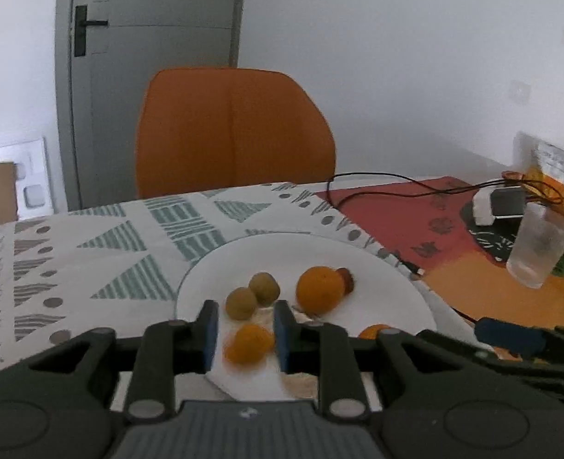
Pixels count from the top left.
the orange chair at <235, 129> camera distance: 0.76 m.
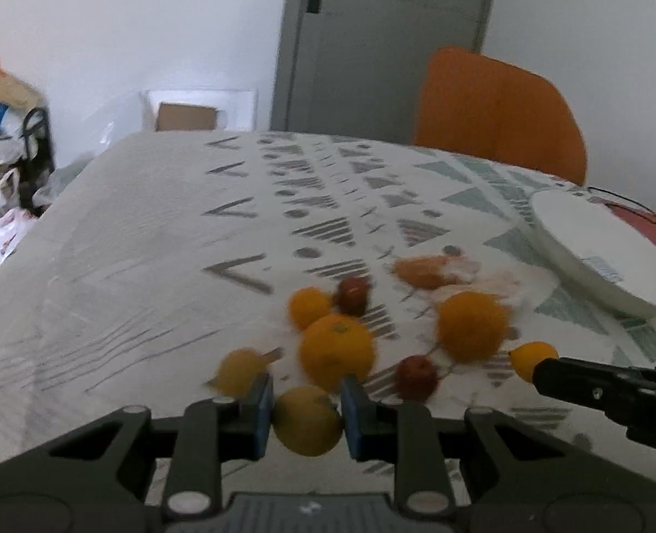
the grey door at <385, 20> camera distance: 1.49 m.
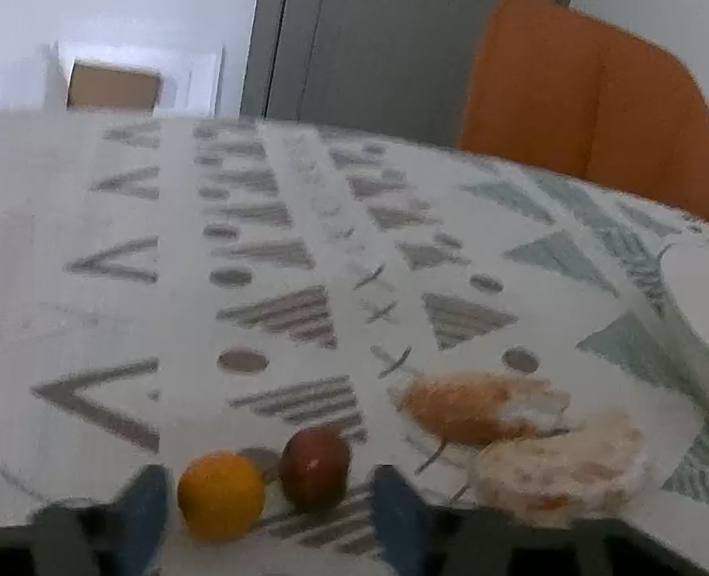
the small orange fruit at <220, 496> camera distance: 0.15 m.
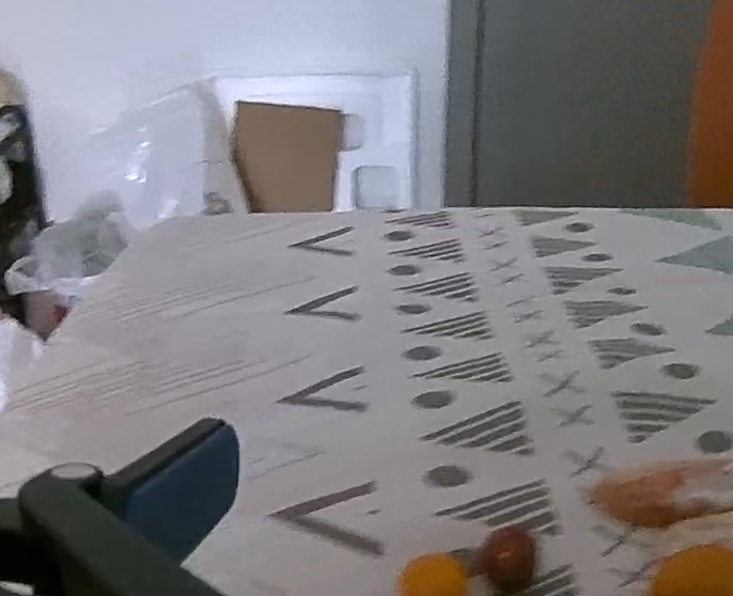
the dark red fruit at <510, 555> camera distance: 0.28 m.
